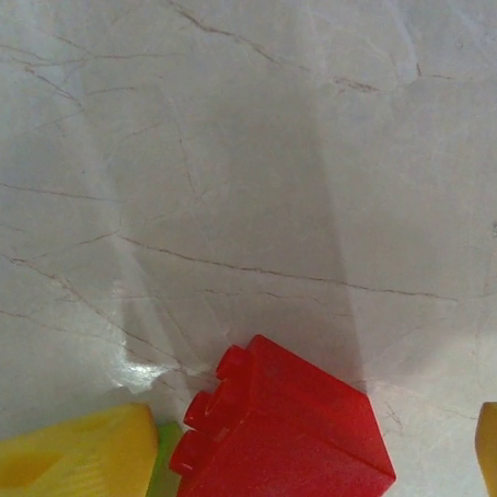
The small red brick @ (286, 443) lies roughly 0.7 cm from the fingertips.
